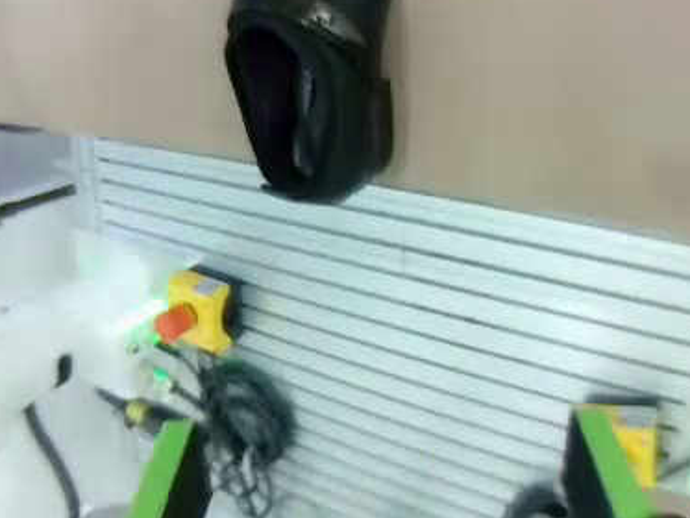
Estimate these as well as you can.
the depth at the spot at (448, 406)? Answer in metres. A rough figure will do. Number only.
0.70
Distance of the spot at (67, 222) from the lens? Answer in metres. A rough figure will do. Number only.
1.14
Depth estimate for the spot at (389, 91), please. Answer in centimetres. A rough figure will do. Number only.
44
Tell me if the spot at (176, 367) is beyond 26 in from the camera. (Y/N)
Y.
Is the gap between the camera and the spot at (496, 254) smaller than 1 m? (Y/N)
Y.
